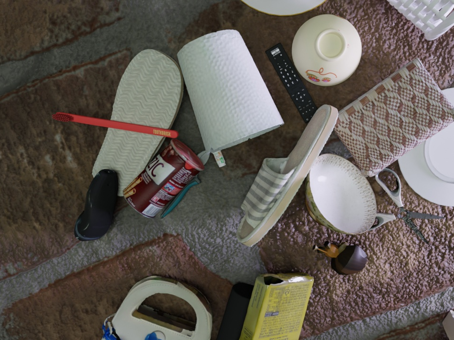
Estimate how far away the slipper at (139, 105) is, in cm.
73.3
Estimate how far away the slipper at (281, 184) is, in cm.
71.5
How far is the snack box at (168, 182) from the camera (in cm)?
71.9
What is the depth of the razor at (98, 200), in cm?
74.4
